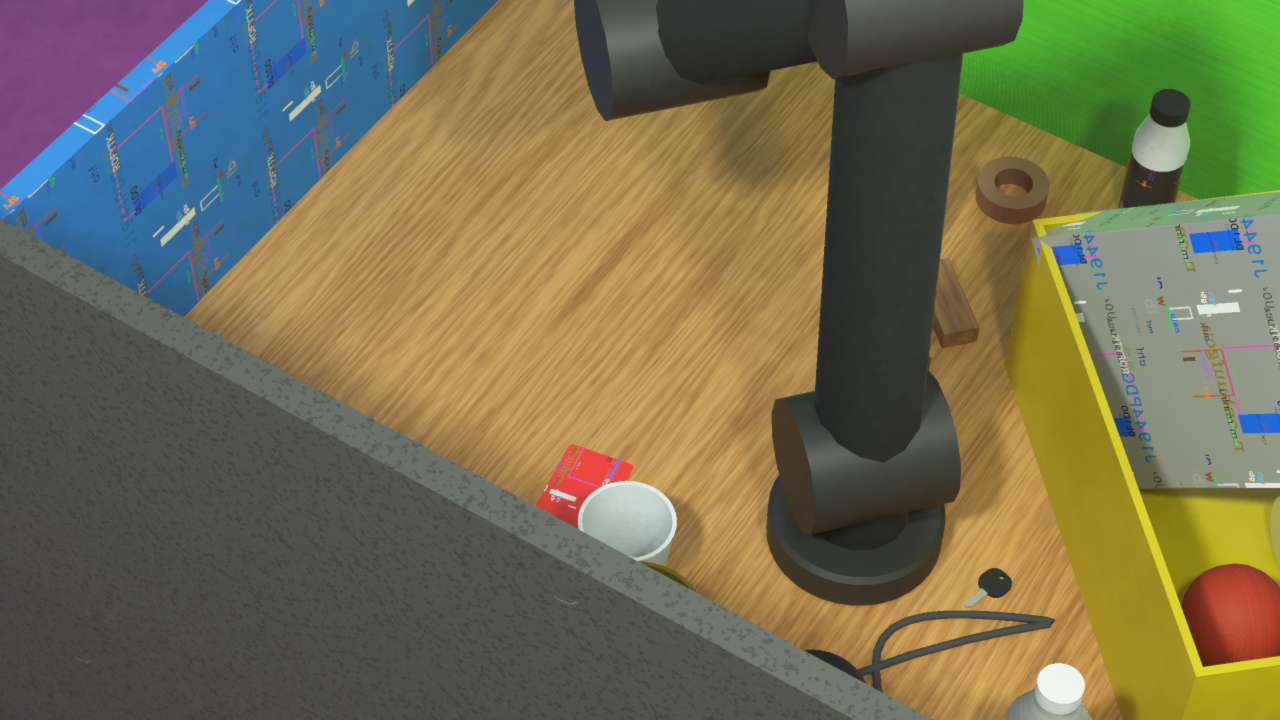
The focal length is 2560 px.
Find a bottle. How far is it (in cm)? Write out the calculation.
Position in the image: (1158, 153)
Endpoints: (1132, 145), (1186, 158)
Size in pixels = sqrt((1186 - 1132)^2 + (158 - 145)^2) = 56 px
True size ≈ 4.4 cm
Distance from the camera = focal length * true size / size in pixels = 2560 * 4.4 / 56 = 201.1 cm
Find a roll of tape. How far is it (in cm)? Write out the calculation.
Position in the image: (1007, 204)
Endpoints: (976, 190), (1048, 190)
Size in pixels = 1048 - 976 = 72 px
True size ≈ 6.0 cm
Distance from the camera = focal length * true size / size in pixels = 2560 * 6.0 / 72 = 213.3 cm
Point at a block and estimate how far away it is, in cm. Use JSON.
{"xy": [952, 310], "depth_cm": 203.5}
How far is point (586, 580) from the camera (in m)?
1.250
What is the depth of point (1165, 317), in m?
1.824
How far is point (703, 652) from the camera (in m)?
1.233
